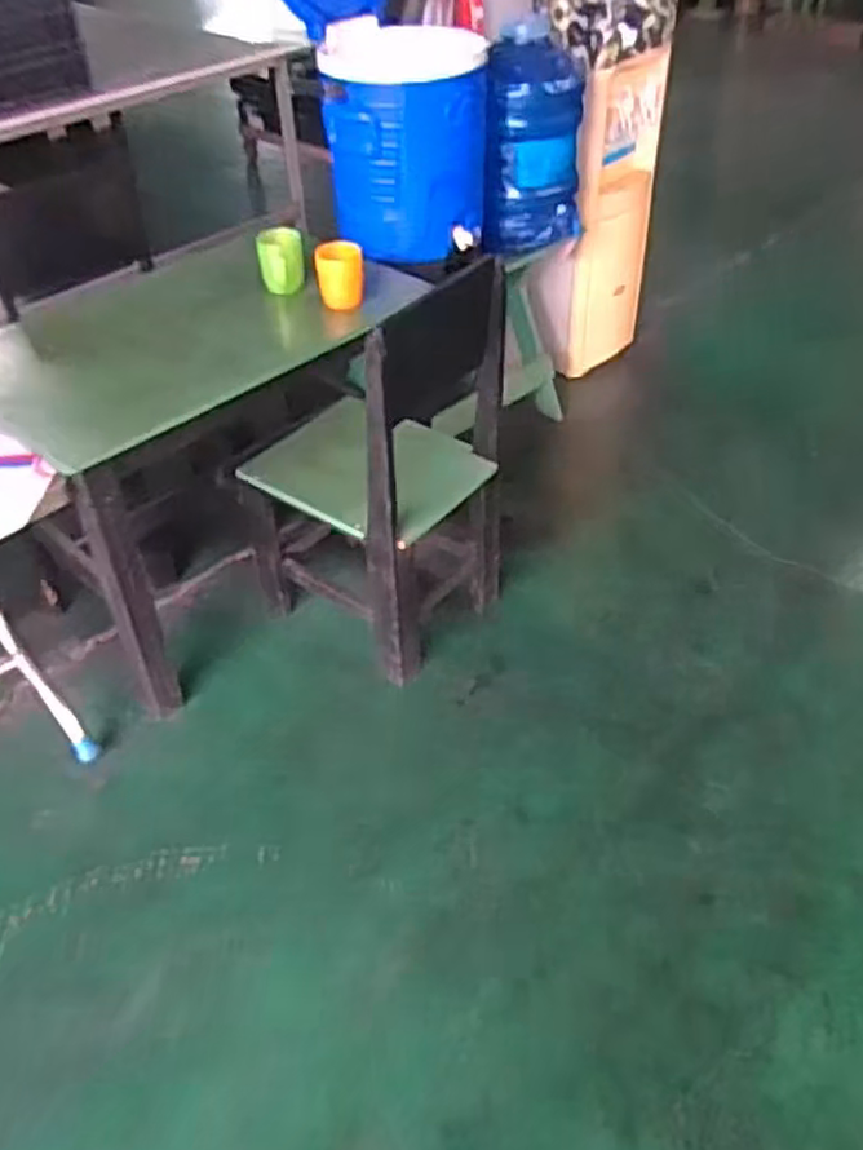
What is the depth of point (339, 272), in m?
1.626
